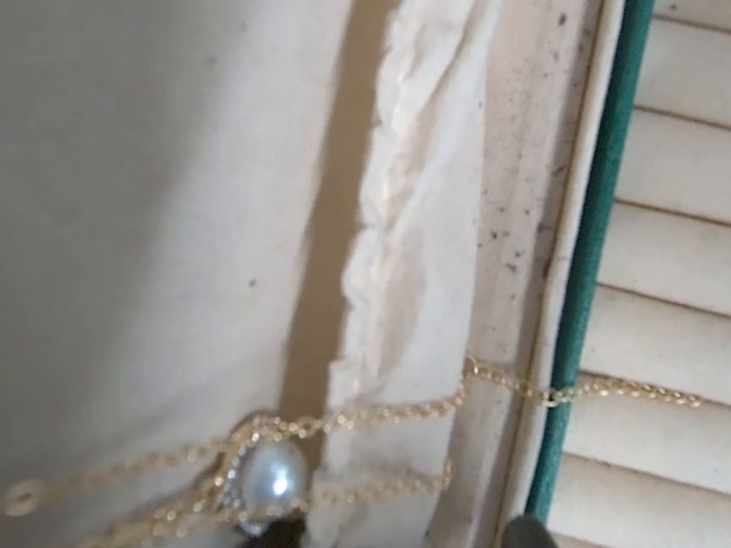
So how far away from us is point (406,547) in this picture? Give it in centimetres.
9.8 cm

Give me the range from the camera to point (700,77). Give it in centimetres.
10.5 cm

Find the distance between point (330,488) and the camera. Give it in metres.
0.086 m

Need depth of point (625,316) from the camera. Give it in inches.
4.5 in

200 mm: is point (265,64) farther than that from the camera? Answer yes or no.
no

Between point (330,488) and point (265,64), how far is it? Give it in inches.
2.2 in

